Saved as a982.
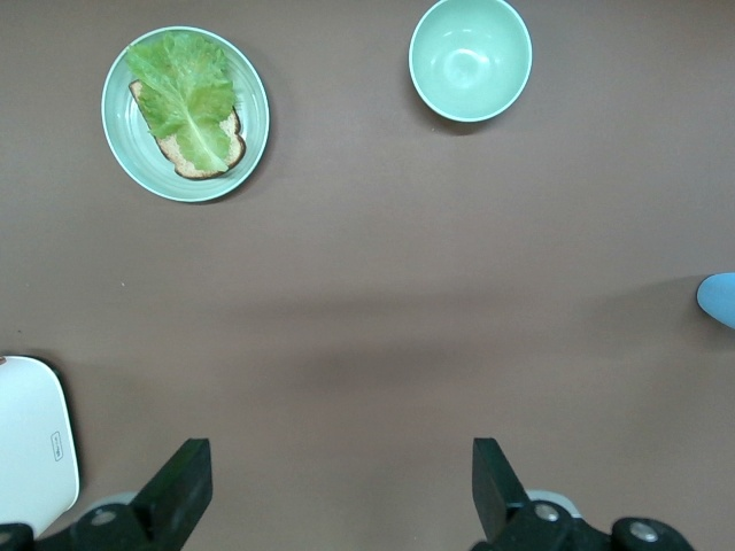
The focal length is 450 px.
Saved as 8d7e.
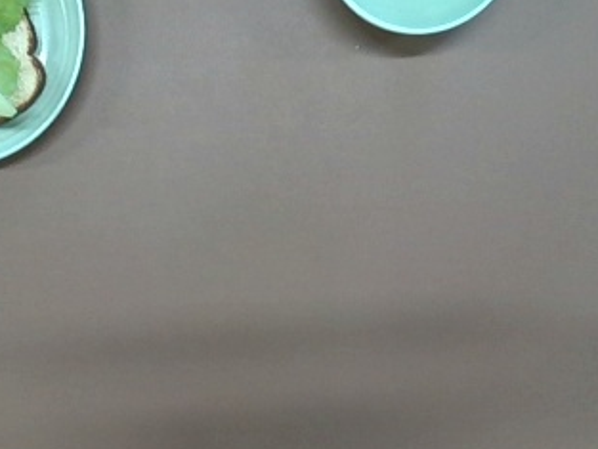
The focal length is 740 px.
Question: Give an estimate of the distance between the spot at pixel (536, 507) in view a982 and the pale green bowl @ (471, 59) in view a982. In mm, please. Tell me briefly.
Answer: Roughly 522 millimeters.

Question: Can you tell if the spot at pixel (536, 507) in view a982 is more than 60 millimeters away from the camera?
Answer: yep

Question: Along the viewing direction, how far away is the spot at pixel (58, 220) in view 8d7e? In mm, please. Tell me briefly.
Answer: Estimated at 564 millimeters.

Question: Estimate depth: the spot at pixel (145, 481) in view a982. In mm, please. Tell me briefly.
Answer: Estimated at 633 millimeters.

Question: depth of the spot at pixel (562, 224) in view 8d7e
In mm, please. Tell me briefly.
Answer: The spot at pixel (562, 224) in view 8d7e sits about 584 millimeters away.

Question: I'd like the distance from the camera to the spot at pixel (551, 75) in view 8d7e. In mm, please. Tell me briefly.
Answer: Its depth is about 576 millimeters.

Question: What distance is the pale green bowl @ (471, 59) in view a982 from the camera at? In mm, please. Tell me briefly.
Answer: It's 516 millimeters away.

